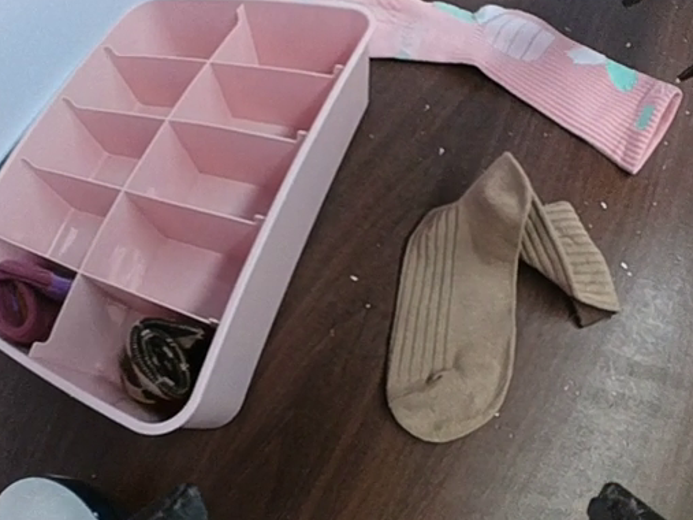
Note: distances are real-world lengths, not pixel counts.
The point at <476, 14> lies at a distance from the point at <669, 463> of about 16 inches.
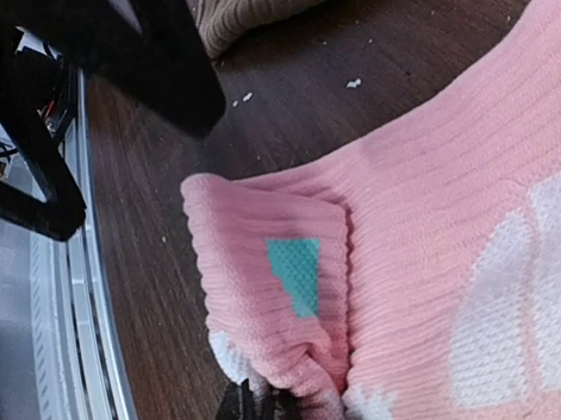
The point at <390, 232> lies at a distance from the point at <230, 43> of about 4 inches.
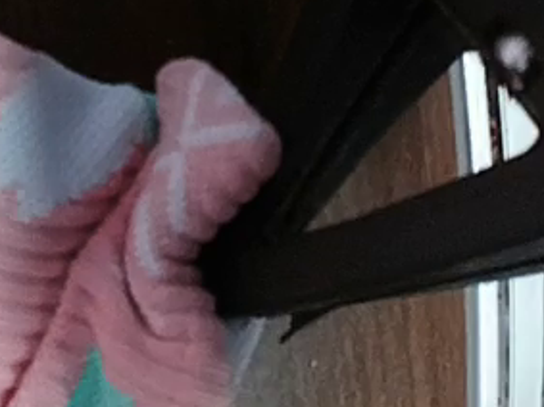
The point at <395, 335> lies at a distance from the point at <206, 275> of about 3 inches.
